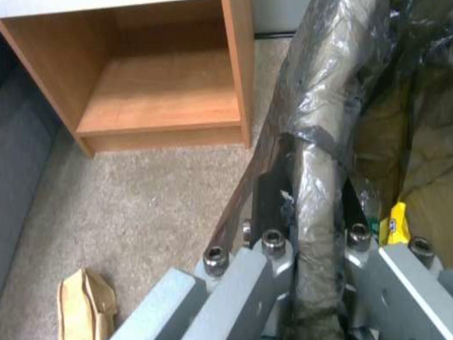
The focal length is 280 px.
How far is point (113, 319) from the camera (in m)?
0.493
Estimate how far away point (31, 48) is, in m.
0.512
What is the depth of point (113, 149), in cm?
67.4
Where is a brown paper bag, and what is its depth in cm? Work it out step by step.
Position in the image: (83, 311)
Opposite edges: (59, 322), (115, 321)
Span in pixels = √((115 - 59)² + (322 - 321)²) = 56 px
Real span ≈ 8.7 cm
Distance = focal length × real span / span in pixels = 280 × 8.7 / 56 = 43.5 cm
